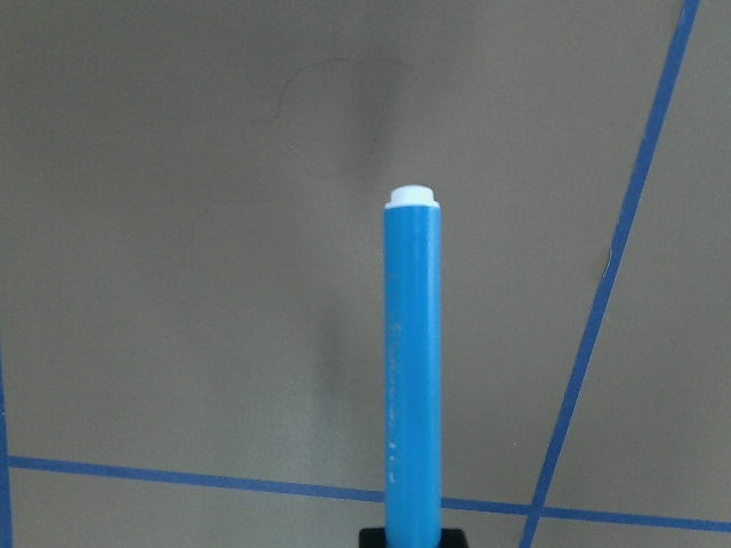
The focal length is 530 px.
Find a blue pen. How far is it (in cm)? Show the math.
Location: (412, 216)
Edges: (385, 366), (440, 366)
Size in the image = 440 - 385 = 55 px
Real size ≈ 1.5 cm
Distance from the camera = focal length * real size / size in the image = 530 * 1.5 / 55 = 14.5 cm
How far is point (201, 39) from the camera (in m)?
0.302
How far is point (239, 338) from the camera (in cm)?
36.1
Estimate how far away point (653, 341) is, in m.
0.377
